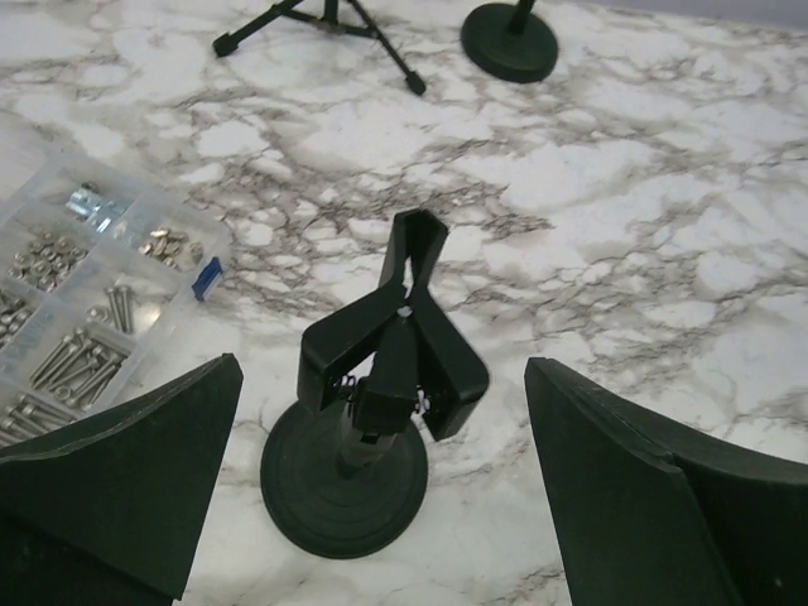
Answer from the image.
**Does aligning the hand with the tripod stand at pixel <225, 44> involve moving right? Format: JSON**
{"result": false}

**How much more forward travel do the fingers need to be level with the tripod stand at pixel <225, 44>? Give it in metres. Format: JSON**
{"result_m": 0.393}

